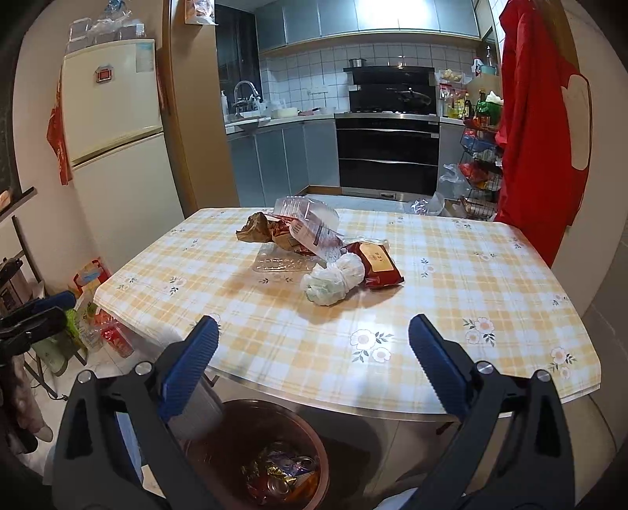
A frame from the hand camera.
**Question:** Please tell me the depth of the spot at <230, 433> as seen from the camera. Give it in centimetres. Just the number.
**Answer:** 36.9

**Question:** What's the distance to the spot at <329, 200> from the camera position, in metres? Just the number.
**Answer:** 2.193

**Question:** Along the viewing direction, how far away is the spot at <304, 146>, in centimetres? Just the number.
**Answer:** 212.1

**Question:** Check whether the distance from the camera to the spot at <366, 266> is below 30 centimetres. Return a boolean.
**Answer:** False

